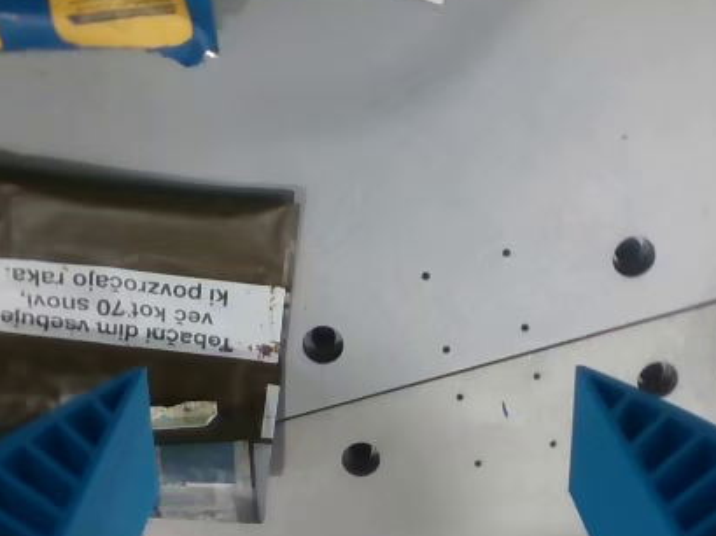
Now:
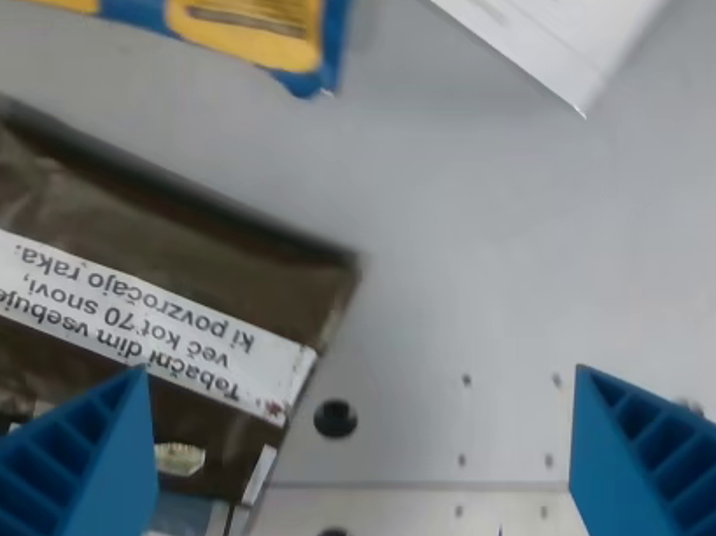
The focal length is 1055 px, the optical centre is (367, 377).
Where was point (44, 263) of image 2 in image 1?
[33, 277]
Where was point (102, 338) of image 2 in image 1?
[102, 329]
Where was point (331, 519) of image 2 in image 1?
[349, 435]
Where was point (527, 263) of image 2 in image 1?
[443, 154]
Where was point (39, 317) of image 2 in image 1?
[44, 326]
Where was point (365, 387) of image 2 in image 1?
[338, 309]
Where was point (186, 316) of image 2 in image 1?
[164, 288]
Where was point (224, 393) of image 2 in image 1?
[218, 348]
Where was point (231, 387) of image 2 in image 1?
[223, 341]
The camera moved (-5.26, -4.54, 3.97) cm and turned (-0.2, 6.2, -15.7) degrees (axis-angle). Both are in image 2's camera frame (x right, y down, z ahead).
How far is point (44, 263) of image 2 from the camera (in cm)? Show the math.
In image 1: (33, 277)
Lens distortion: small
Without the rotation = (33, 277) rotated by (0.2, -6.2, 15.7) degrees = (-54, 163)
Parallax in y = 163 - 263 = -100 px
Pixels from centre = 163 - 377 = -214 px
Depth = (focal length * move down - pixels from centre * move ahead) / parallax = (1055 * (-4.54) - (-214) * 3.97) / (-100) = (-4789.7 - (-849.58)) / (-100) = -3940.12 / (-100) = 39.4 cm
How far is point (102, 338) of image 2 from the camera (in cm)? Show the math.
In image 1: (102, 329)
Lens distortion: small
Without the rotation = (102, 329) rotated by (0.2, -6.2, 15.7) degrees = (3, 236)
Parallax in y = 236 - 338 = -102 px
Pixels from centre = 236 - 377 = -141 px
Depth = (focal length * move down - pixels from centre * move ahead) / parallax = (1055 * (-4.54) - (-141) * 3.97) / (-102) = (-4789.7 - (-559.77)) / (-102) = -4229.93 / (-102) = 41.5 cm
